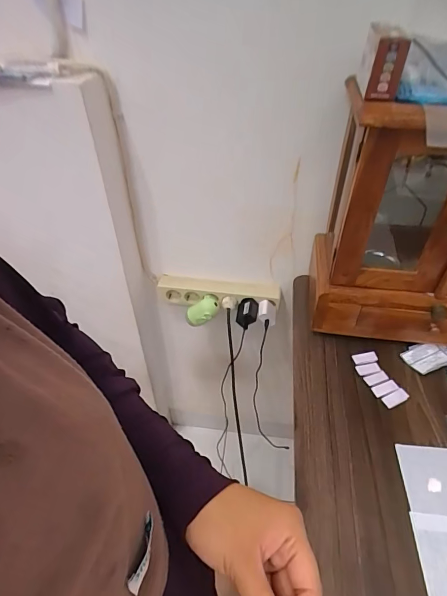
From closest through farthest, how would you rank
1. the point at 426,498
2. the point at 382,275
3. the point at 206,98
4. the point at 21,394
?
the point at 21,394 < the point at 206,98 < the point at 426,498 < the point at 382,275

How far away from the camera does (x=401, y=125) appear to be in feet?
1.388

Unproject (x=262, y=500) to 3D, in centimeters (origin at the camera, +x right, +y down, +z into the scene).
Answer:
(2.7, 14.2, 26.0)

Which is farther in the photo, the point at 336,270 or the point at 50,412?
the point at 336,270

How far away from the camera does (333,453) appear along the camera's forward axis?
532 mm

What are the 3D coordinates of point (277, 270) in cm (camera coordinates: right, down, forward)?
(12.4, -6.4, 85.3)

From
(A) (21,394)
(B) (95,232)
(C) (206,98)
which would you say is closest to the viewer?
(A) (21,394)

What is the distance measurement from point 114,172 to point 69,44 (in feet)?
0.698

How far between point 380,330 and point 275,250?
27.3 centimetres

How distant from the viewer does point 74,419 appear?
185 millimetres

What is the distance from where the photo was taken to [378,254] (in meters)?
0.671

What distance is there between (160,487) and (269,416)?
1.070m

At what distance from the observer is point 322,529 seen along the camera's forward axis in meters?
0.472

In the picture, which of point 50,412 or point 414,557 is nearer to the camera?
point 50,412

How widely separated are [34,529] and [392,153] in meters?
0.504

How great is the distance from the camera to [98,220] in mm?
729

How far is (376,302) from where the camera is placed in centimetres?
61.5

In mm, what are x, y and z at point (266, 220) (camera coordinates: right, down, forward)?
(77, -139, 663)

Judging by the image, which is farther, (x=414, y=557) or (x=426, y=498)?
(x=426, y=498)

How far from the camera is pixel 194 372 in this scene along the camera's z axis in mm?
1166

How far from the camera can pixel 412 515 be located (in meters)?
0.478

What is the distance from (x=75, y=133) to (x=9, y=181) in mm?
178

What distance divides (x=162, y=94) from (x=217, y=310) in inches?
18.42
